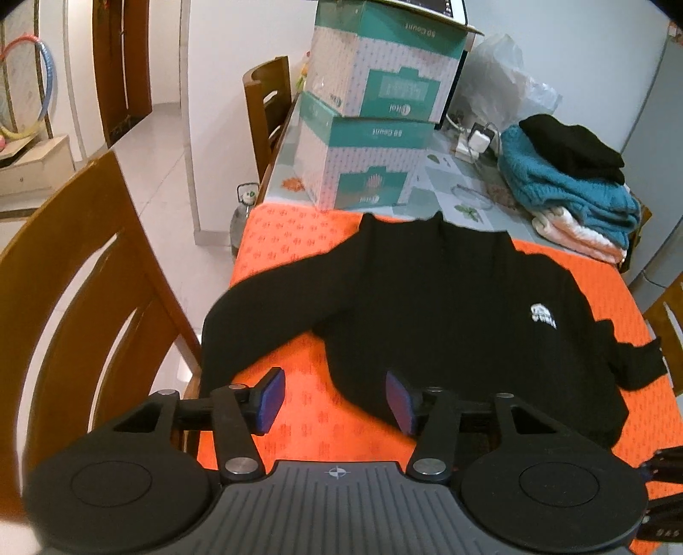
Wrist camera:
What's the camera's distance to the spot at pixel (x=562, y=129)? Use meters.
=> 0.480 meters or so.
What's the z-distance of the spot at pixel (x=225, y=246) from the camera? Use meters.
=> 1.418 meters.
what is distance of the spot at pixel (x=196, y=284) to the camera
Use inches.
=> Approximately 50.1 inches.
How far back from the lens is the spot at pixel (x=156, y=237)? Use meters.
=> Maybe 1.414 meters.
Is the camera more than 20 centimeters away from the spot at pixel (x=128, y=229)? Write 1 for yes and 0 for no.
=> 1
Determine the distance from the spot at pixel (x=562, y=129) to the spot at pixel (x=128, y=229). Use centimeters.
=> My estimate is 80.4 centimeters.
